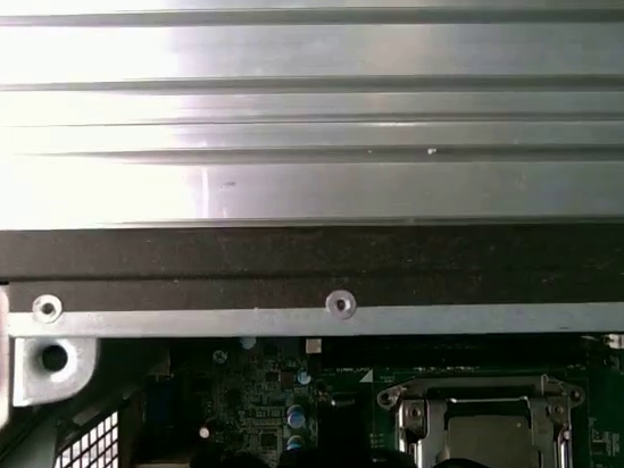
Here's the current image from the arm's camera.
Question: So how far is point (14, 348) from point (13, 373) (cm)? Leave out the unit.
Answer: 0.4

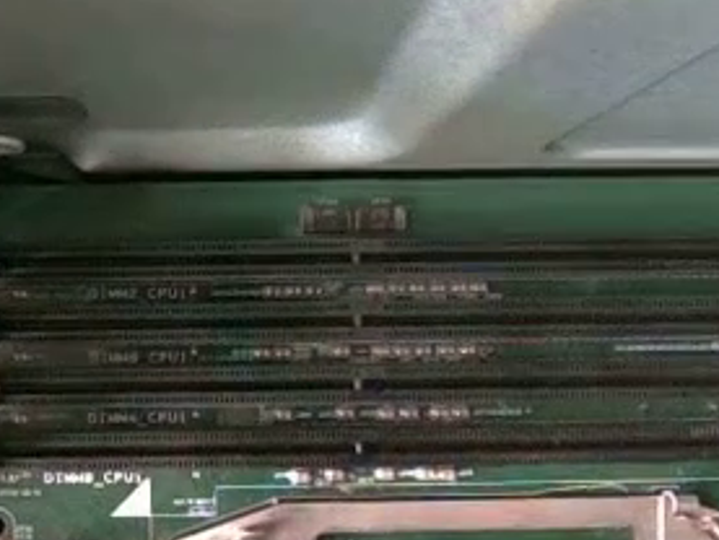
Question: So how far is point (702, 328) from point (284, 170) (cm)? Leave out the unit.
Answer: 7.3

